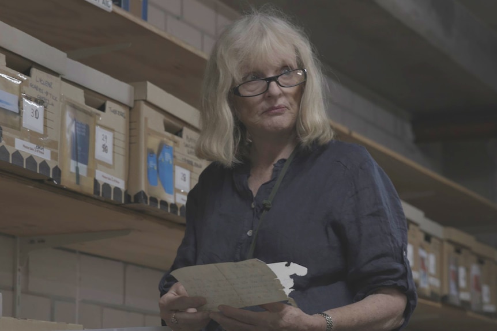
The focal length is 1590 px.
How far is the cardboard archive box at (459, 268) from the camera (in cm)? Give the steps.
Opposite edges: (458, 230), (455, 305)
True size ≈ 25.6 cm
Size in pixels = √((458 − 455)² + (305 − 230)²) = 75 px
Distance from the camera = focal length × true size ÷ size in pixels = 1590 × 25.6 ÷ 75 = 542.7 cm
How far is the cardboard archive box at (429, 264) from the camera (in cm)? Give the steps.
Opposite edges: (428, 231), (427, 297)
True size ≈ 21.4 cm
Size in pixels = √((428 − 427)² + (297 − 231)²) = 66 px
Distance from the camera = focal length × true size ÷ size in pixels = 1590 × 21.4 ÷ 66 = 515.5 cm
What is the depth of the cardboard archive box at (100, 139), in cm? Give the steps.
Opposite edges: (97, 70), (89, 194)
True size ≈ 27.8 cm
Size in pixels = √((97 − 89)² + (194 − 70)²) = 124 px
Distance from the camera = focal length × true size ÷ size in pixels = 1590 × 27.8 ÷ 124 = 356.5 cm
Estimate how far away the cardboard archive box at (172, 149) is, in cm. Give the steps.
Opposite edges: (170, 94), (165, 212)
True size ≈ 28.0 cm
Size in pixels = √((170 − 165)² + (212 − 94)²) = 118 px
Distance from the camera = focal length × true size ÷ size in pixels = 1590 × 28.0 ÷ 118 = 377.3 cm
